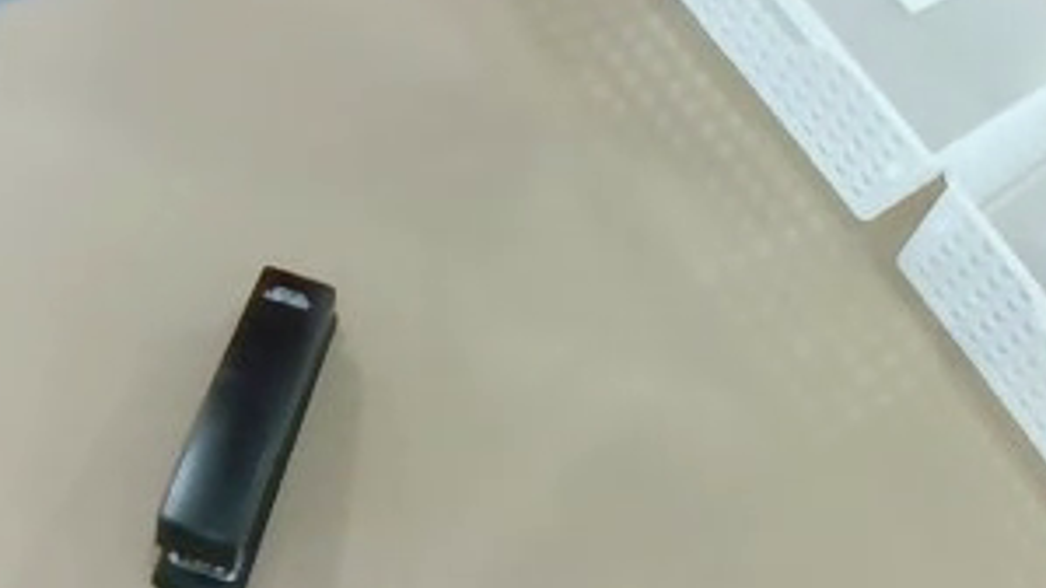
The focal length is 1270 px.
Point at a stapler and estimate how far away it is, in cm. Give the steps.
Location: (246, 435)
Edges: (192, 422), (288, 455)
Span in pixels = sqrt((288 - 192)**2 + (455 - 422)**2) = 102 px
Actual span ~ 3.4 cm
Depth = focal length * actual span / span in pixels = 1270 * 3.4 / 102 = 42.3 cm
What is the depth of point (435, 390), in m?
0.479
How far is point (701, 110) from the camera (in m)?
0.562
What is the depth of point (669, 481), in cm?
48.6
